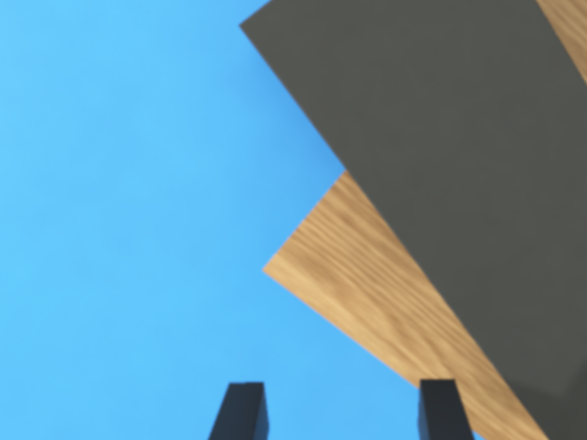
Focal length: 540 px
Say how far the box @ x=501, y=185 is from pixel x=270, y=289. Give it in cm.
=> about 10.2 cm
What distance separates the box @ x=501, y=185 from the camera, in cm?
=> about 17.2 cm
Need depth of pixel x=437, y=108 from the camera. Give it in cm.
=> about 16.8 cm
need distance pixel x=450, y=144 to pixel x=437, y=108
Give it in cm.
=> about 1.2 cm
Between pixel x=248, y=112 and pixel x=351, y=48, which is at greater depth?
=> pixel x=248, y=112
